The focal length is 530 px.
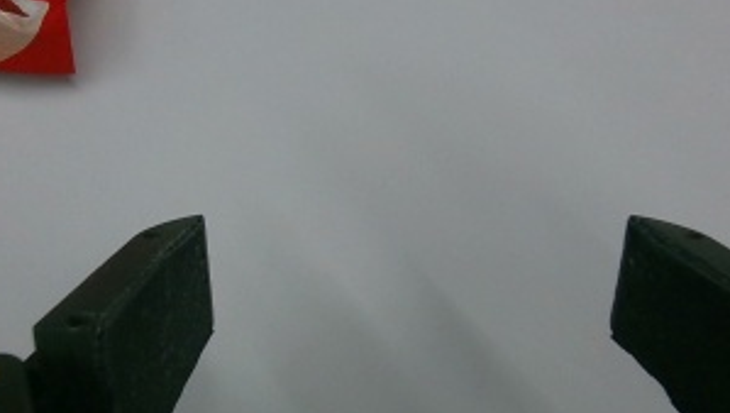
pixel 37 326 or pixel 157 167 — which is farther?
pixel 157 167

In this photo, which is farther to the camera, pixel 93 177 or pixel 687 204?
pixel 687 204

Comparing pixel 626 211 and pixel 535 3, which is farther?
pixel 535 3

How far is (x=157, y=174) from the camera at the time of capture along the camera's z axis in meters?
0.143

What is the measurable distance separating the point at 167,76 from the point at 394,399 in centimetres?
11.4

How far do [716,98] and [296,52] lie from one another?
158mm

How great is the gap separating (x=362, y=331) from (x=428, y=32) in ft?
0.371

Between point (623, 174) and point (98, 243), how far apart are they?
157 mm

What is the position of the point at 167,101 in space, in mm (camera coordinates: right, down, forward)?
(-58, -31, 156)

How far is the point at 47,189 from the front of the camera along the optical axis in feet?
0.445

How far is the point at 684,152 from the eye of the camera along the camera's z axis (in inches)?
7.16

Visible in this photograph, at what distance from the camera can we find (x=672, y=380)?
0.083 m

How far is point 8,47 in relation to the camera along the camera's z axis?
0.141 metres

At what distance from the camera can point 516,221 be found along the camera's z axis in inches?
6.13

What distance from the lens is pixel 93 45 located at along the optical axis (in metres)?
0.162

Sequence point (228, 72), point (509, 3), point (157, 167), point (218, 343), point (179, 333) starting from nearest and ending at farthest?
1. point (179, 333)
2. point (218, 343)
3. point (157, 167)
4. point (228, 72)
5. point (509, 3)

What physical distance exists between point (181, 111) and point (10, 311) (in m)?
0.068

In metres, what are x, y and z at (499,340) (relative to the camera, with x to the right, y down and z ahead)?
(0.035, 0.035, 0.136)

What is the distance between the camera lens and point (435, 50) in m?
0.187

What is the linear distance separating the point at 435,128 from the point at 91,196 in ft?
0.331

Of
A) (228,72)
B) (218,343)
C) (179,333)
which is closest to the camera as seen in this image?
(179,333)

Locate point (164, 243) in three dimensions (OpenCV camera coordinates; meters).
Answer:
(-0.031, 0.006, 0.082)

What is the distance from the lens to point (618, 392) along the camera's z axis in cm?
13.4
